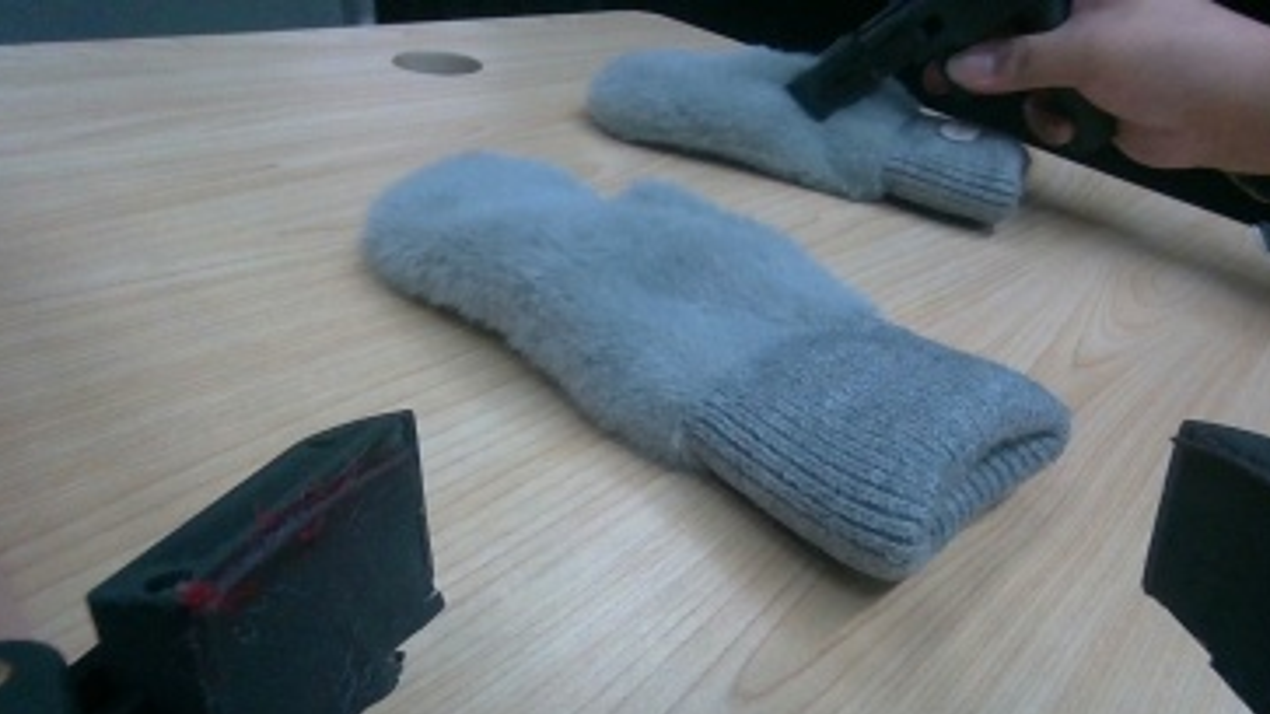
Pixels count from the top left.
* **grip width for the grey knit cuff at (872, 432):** 6.4 cm.
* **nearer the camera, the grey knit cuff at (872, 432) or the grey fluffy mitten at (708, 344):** The grey knit cuff.
